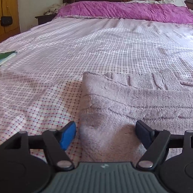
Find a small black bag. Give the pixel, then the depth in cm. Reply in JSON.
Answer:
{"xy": [6, 20], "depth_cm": 162.6}

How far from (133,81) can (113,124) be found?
11.1 centimetres

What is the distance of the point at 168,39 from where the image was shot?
1.889 feet

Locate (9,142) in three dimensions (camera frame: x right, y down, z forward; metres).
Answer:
(-0.058, 0.031, 0.076)

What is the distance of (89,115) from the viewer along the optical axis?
16.9cm

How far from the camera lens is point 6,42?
60.1 cm

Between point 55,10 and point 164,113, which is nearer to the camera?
point 164,113

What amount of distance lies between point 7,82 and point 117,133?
26.2 cm

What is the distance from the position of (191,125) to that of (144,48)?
347 mm

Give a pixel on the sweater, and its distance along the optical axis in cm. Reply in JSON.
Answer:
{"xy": [168, 104], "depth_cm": 18.5}

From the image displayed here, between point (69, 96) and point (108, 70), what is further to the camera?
point (108, 70)

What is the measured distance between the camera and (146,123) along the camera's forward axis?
0.16 m

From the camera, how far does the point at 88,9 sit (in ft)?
3.91

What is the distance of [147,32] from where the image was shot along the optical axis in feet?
2.20

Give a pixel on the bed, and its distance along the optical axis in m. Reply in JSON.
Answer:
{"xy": [103, 45], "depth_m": 0.439}

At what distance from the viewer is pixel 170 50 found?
408 mm

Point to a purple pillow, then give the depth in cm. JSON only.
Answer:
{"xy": [129, 12], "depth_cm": 115.7}

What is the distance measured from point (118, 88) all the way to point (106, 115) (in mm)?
64

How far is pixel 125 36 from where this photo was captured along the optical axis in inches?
21.78

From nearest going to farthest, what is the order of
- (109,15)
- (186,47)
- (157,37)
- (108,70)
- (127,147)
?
1. (127,147)
2. (108,70)
3. (186,47)
4. (157,37)
5. (109,15)

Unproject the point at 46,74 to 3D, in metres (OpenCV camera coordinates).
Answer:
(-0.108, -0.047, 0.286)
